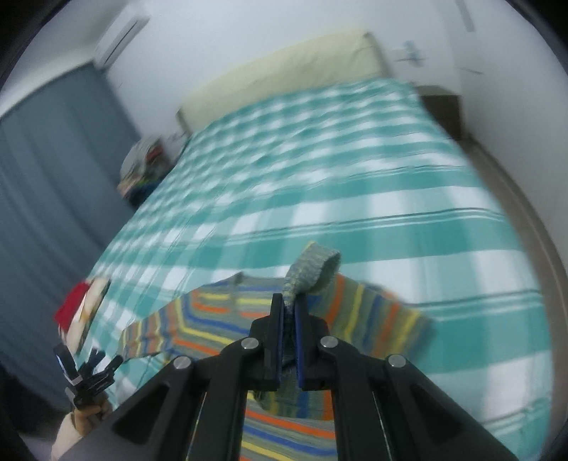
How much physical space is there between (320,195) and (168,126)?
2.152 meters

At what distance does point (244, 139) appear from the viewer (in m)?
1.205

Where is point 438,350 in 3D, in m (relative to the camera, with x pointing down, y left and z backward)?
(0.130, -0.186, -0.195)

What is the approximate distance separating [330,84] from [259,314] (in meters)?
1.400

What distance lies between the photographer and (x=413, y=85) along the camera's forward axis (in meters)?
1.011

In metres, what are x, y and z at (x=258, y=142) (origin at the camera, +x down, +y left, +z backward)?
(-0.557, 0.148, -1.098)

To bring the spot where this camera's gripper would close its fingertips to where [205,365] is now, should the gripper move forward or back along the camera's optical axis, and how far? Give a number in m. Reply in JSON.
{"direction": "back", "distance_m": 0.061}

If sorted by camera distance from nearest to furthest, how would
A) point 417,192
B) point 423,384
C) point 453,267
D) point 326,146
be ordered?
point 423,384
point 453,267
point 417,192
point 326,146

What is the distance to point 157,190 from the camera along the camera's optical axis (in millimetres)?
1386

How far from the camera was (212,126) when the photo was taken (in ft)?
4.718

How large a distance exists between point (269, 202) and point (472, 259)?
0.482m

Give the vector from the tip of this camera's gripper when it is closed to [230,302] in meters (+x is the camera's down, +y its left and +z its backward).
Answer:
(0.074, 0.106, -0.264)

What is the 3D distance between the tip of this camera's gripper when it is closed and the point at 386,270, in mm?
228

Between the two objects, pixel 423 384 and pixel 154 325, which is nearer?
pixel 423 384

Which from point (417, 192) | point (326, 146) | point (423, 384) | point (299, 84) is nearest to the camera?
point (423, 384)

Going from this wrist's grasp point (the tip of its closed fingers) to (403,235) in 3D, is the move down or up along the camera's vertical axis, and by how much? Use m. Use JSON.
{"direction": "up", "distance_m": 0.049}

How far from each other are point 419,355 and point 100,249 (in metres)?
2.275

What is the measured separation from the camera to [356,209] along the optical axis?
41.7 cm

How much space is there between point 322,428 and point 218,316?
274 millimetres

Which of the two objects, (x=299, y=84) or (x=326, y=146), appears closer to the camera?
(x=326, y=146)

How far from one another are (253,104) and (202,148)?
0.493 metres

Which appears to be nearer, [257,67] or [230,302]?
[230,302]

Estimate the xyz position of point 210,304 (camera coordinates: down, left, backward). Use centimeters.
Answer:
(12.3, 15.4, -41.4)

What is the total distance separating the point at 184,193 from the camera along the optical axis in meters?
1.026

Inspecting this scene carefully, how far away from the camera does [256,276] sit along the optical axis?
408 mm

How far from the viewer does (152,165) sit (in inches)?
74.80

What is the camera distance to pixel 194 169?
1284 mm
